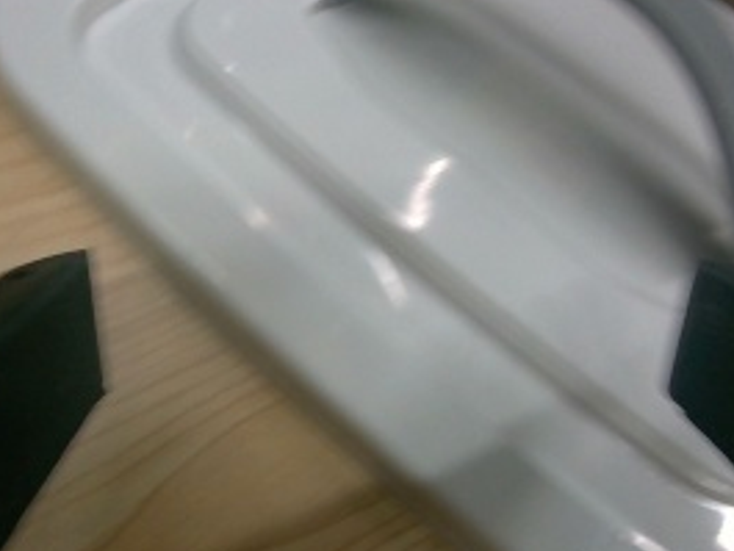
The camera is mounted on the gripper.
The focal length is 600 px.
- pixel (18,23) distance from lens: 13.3 centimetres.
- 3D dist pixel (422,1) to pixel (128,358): 12.8 centimetres.
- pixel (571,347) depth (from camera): 13.5 centimetres.
